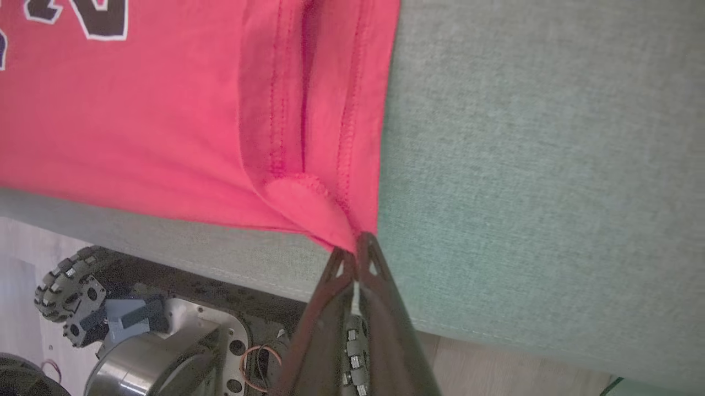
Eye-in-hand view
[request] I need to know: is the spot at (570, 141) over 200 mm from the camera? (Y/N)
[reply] N.
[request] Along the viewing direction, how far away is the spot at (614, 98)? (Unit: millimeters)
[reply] 113
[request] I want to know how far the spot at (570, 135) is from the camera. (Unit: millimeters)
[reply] 119
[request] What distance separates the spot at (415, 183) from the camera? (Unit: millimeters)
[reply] 137
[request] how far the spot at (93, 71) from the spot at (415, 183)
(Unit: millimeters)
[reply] 199
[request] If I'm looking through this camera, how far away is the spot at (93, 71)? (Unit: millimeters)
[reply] 153
